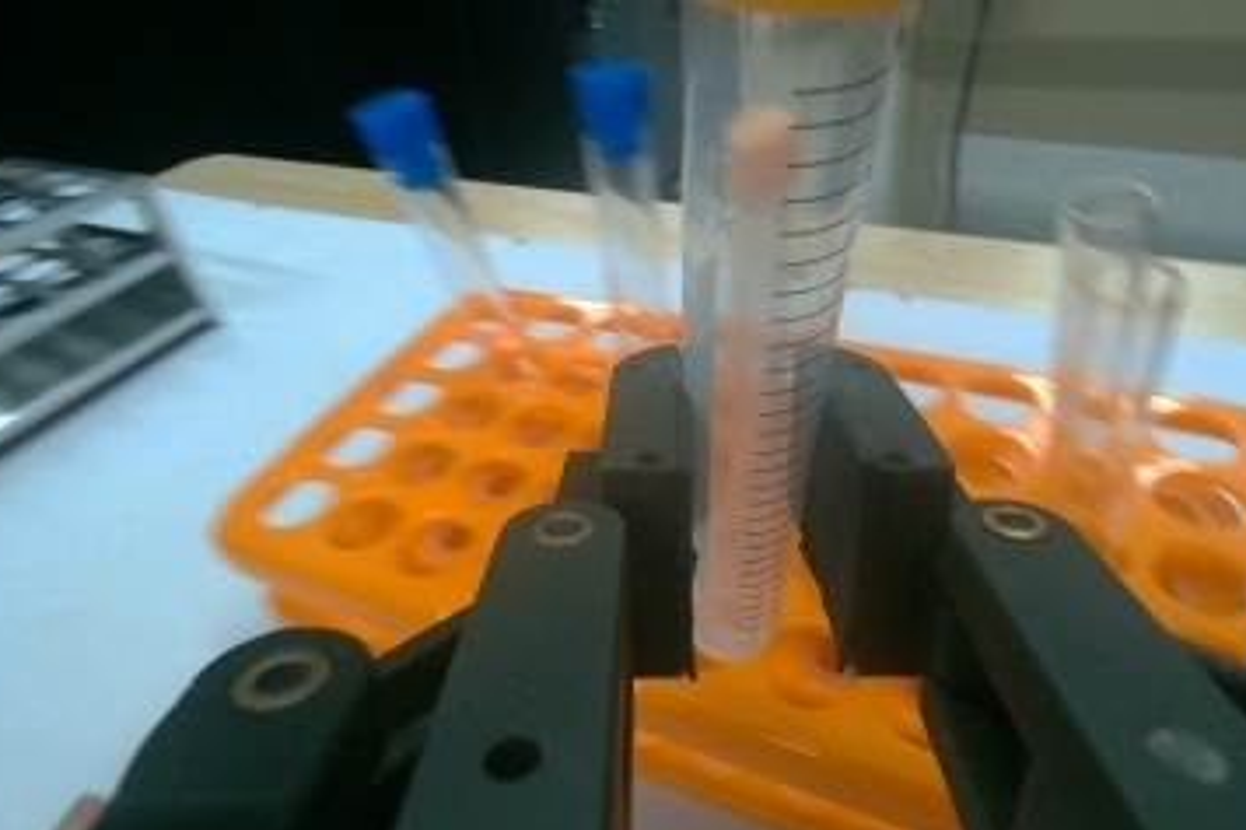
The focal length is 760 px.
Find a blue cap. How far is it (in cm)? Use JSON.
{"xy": [397, 127], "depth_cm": 17.8}
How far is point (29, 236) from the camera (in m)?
0.29
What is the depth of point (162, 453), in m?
0.29
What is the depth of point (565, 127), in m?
1.49
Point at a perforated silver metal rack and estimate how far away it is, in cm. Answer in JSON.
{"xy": [75, 295], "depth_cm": 30.6}
